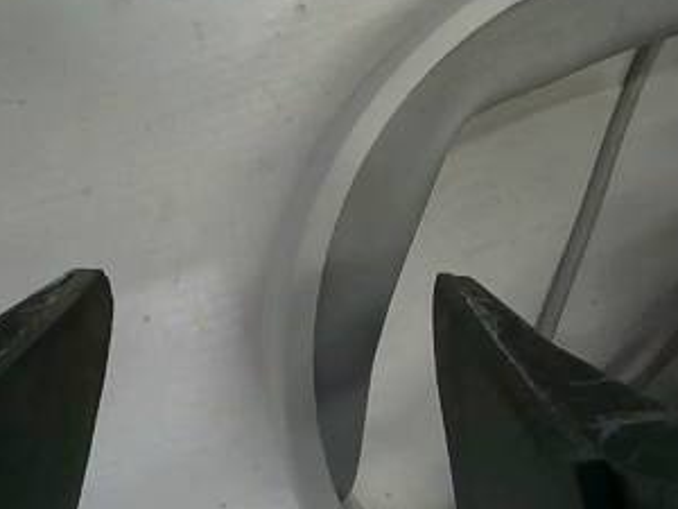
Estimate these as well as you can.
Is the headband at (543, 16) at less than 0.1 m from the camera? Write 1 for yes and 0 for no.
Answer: 0
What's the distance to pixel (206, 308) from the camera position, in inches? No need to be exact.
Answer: 9 in
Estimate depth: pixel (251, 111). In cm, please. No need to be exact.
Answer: 21 cm
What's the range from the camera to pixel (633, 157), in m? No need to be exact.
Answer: 0.23 m
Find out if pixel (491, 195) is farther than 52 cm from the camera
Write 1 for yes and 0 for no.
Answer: 0
